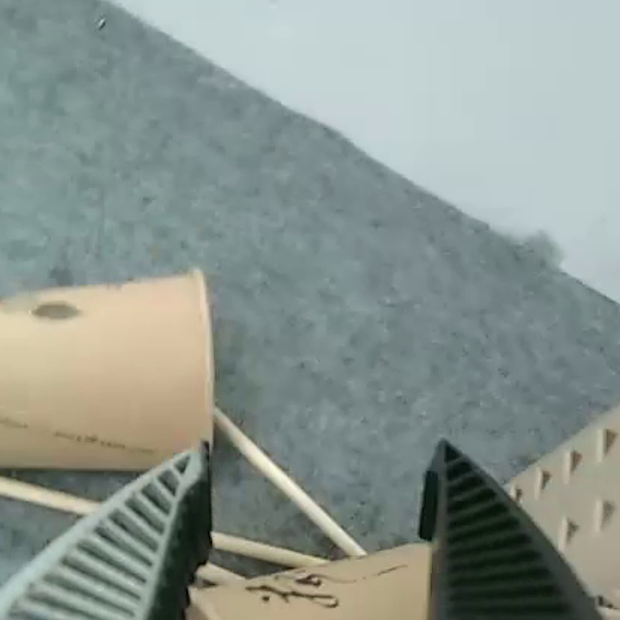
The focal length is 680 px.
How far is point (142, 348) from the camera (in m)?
0.212
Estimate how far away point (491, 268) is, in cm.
39.4
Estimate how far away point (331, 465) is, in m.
0.282
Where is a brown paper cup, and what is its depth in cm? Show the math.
Position in the image: (85, 378)
Opposite edges: (53, 290), (75, 468)
Apparent size = sqrt((75 - 53)**2 + (468 - 290)**2) = 179 px
Physical size ~ 5.7 cm
Distance = focal length * physical size / apparent size = 680 * 5.7 / 179 = 21.7 cm
